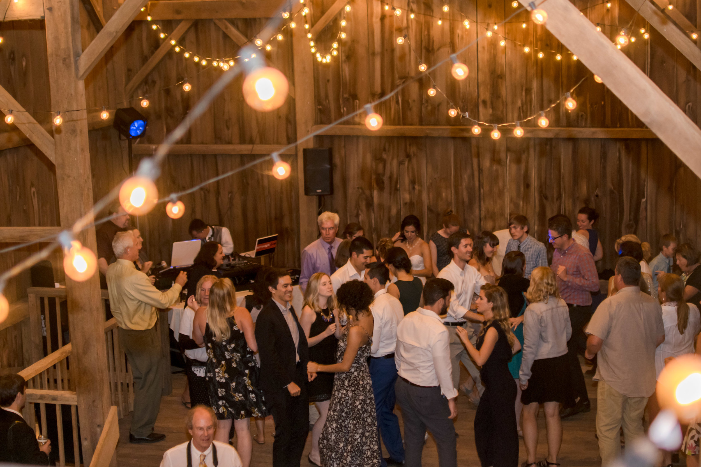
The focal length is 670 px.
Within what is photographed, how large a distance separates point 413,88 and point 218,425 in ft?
16.0

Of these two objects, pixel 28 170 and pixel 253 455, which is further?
pixel 28 170

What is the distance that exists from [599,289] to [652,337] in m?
1.94

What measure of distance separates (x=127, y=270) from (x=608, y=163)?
5382mm

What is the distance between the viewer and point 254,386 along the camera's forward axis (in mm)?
4285

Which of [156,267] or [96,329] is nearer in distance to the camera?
[96,329]

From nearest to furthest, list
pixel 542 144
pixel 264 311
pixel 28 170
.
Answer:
pixel 264 311, pixel 28 170, pixel 542 144

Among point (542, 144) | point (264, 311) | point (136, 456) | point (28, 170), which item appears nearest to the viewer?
point (264, 311)

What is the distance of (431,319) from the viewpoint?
390cm

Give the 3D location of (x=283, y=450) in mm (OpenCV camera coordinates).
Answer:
(-419, 1356, 4152)

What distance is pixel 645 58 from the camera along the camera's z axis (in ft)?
23.4

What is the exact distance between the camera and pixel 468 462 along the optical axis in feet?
15.4

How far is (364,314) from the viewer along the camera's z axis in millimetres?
4090

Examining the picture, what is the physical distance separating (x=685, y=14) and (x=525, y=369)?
4.46m

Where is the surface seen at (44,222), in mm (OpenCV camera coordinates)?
(-3059, -114, 6656)

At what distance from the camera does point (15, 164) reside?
6273 mm

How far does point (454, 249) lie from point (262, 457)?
2.10m

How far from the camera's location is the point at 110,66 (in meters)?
8.62

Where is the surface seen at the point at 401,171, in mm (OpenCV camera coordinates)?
(612, -754, 8039)

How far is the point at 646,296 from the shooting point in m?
4.07

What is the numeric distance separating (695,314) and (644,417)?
141 centimetres

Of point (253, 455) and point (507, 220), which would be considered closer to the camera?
point (253, 455)

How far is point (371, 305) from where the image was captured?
434 centimetres
